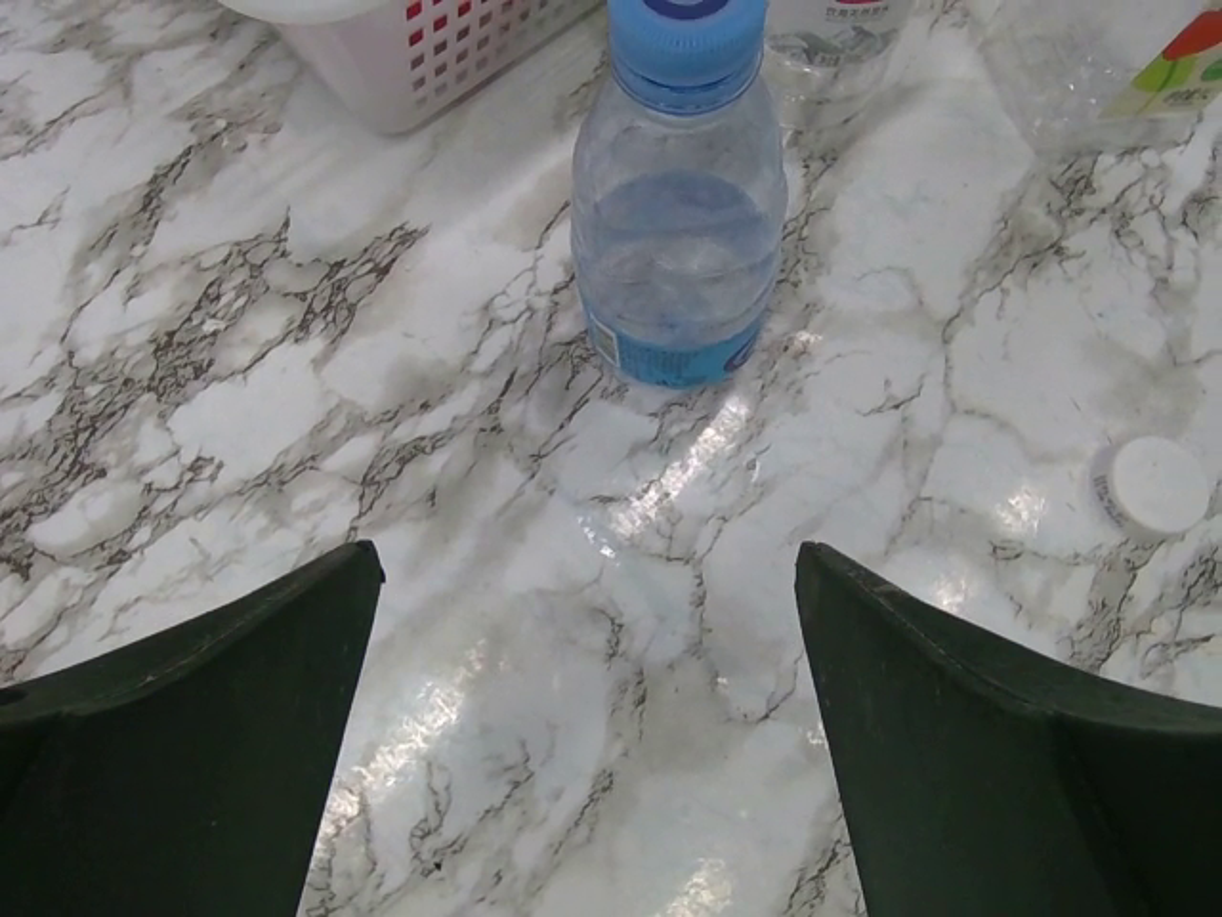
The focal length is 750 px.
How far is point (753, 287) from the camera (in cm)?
21.8
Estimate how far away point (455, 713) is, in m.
0.258
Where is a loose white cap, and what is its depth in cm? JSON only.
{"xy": [1159, 482], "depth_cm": 28.2}
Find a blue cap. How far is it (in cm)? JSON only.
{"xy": [684, 39], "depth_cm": 13.9}
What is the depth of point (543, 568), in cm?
27.3
